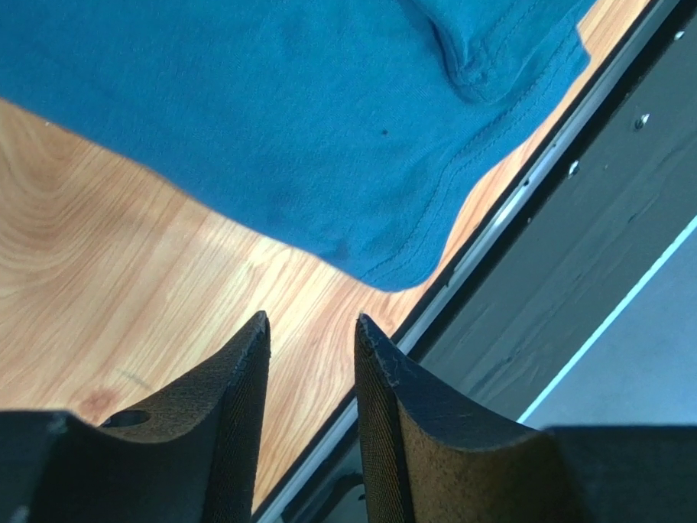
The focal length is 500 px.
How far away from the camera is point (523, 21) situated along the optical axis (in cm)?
17.7

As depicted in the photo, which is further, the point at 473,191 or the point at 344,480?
the point at 344,480

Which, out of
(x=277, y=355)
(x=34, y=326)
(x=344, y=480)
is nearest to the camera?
(x=34, y=326)

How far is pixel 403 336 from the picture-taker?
0.26 meters

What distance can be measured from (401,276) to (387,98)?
7.4 cm

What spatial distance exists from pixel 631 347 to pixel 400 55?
0.30m

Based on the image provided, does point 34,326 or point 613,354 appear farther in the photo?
point 613,354

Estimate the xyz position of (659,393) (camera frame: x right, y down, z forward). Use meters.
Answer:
(0.261, 0.111, 0.433)

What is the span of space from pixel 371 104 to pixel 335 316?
96 millimetres

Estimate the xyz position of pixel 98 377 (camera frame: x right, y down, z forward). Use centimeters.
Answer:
(-9.7, 4.5, 18.6)

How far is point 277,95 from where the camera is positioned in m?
0.16

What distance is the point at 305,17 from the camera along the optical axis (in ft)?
0.50

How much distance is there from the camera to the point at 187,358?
0.20 meters

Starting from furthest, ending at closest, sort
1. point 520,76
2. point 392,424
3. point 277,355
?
point 277,355, point 520,76, point 392,424

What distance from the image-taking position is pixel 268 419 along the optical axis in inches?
9.51

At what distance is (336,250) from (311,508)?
0.592 ft

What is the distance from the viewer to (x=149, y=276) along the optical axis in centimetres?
17.5

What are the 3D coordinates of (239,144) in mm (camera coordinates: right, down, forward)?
(-37, -39, 164)

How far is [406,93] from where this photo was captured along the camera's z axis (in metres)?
0.18

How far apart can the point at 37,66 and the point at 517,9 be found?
6.06 inches

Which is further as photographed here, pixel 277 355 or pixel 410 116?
pixel 277 355

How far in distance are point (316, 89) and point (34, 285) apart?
115mm

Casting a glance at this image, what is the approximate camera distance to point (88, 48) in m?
0.13
